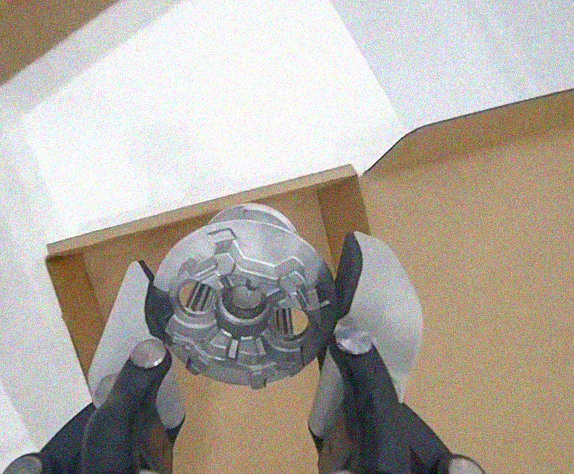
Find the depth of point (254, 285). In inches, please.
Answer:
4.2 inches.
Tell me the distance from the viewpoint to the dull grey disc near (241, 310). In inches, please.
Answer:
4.5 inches.
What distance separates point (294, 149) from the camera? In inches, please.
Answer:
12.4 inches.
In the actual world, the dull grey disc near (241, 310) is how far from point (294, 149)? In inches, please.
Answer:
8.9 inches.
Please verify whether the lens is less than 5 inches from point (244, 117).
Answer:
No.
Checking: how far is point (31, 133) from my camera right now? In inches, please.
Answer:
10.1 inches.
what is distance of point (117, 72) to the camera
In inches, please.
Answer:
10.7 inches.
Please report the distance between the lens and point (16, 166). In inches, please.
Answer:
10.0 inches.
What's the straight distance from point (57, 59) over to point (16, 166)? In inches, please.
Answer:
3.5 inches.
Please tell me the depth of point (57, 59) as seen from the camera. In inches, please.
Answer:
10.2 inches.
